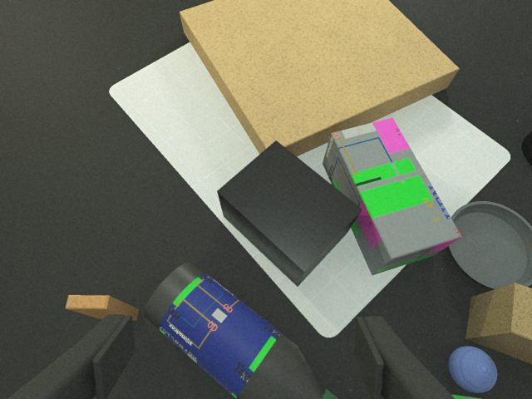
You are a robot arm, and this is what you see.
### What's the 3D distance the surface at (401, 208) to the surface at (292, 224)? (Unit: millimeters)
84 millimetres

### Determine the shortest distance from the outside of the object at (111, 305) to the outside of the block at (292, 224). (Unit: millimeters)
100 millimetres

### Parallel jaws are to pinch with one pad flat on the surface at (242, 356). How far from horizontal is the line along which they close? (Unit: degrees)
84°

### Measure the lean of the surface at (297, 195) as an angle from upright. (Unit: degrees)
90°

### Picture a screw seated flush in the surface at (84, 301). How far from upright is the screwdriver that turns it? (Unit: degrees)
0°

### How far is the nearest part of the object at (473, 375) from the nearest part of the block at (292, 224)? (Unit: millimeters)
113 millimetres

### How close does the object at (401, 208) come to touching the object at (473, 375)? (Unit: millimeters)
68 millimetres

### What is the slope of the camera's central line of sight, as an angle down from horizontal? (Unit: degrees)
64°

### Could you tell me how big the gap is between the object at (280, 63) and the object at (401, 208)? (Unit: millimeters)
18 millimetres

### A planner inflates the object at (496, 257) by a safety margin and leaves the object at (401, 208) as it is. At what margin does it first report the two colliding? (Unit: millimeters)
9 millimetres

